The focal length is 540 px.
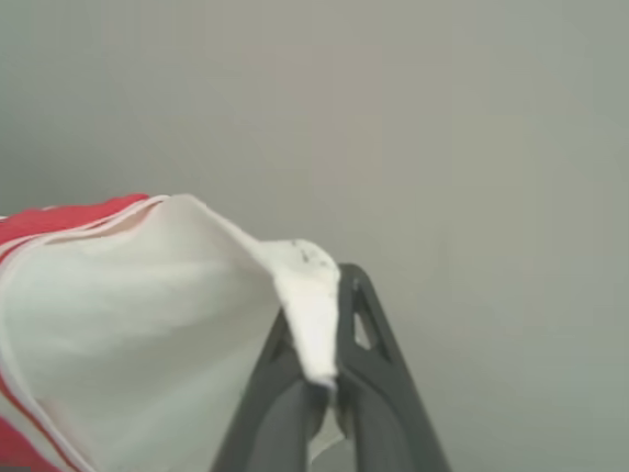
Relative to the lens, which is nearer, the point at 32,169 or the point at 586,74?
the point at 586,74

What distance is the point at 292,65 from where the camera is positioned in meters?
0.368

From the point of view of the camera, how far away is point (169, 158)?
0.454 meters

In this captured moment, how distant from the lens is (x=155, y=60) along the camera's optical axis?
0.407m

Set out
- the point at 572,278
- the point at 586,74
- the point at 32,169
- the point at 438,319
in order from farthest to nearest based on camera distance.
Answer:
1. the point at 32,169
2. the point at 438,319
3. the point at 572,278
4. the point at 586,74

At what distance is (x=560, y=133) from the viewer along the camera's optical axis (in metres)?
0.329

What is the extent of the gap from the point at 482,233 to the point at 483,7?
0.154m

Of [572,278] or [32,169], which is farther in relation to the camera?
[32,169]

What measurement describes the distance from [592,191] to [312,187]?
0.638 feet

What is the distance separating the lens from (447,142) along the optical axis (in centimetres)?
35.8

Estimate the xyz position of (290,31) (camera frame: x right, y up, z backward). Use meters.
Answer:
(-0.016, 0.136, -0.355)

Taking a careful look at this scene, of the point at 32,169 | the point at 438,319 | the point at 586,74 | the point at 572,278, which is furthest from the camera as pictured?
the point at 32,169

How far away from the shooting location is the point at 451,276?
16.40 inches

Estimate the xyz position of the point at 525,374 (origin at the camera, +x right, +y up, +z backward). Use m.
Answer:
(0.172, -0.114, -0.442)

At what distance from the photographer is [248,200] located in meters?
0.446

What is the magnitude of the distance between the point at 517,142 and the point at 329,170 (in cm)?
13.3

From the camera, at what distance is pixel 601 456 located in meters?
0.462

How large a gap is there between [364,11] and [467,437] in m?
0.389

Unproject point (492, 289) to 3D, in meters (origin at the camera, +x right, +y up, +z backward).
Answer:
(0.134, -0.041, -0.409)

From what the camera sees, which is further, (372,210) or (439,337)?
(439,337)

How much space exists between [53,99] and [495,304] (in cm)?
41.3

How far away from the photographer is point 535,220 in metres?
0.366

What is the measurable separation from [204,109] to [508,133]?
0.224 metres
